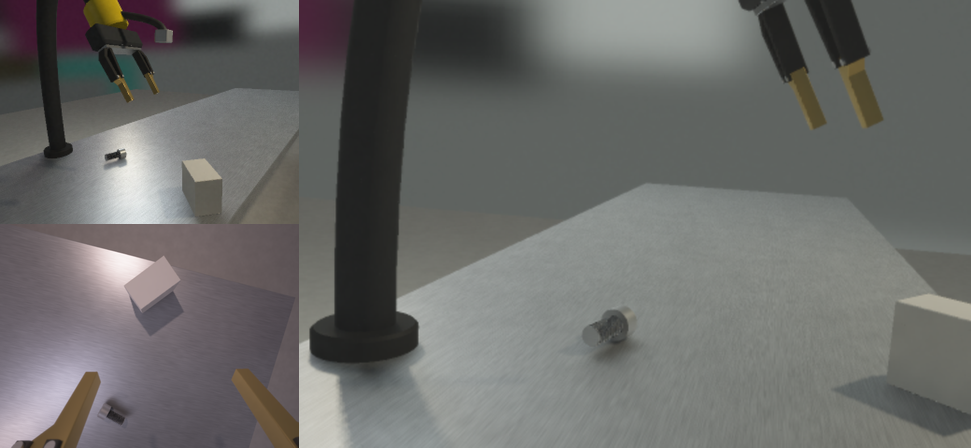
Between the bolt @ (110, 415) and the box @ (152, 284), what's the distance? Use centimetres.
=> about 29.7 cm
How much distance separates the camera from the bolt @ (110, 415)? Use centimetres.
=> about 30.9 cm
Depth estimate for point (272, 364), please. Use centimetres.
=> about 32.7 cm
Which one's further back, point (284, 321) or the box @ (152, 284)?
=> point (284, 321)
Looking at this photo, what's the depth of point (205, 299)? Use centimetres.
=> about 31.3 cm
